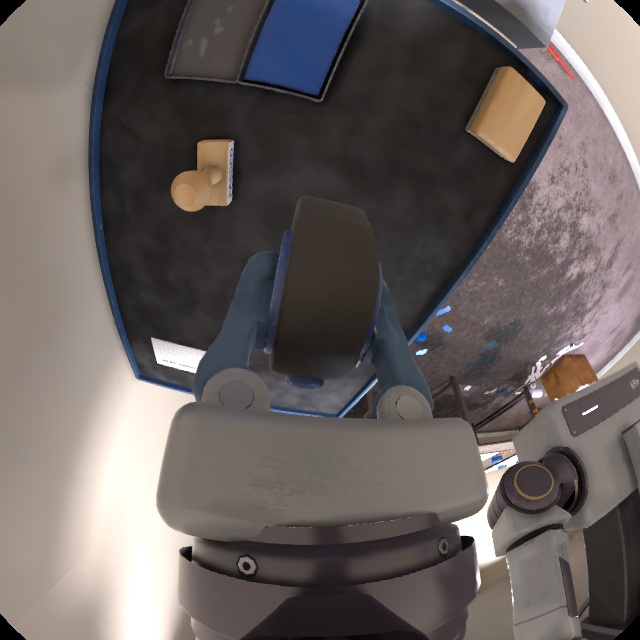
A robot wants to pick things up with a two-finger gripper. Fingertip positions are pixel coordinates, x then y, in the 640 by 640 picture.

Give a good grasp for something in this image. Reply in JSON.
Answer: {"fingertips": [[184, 156], [221, 207]]}

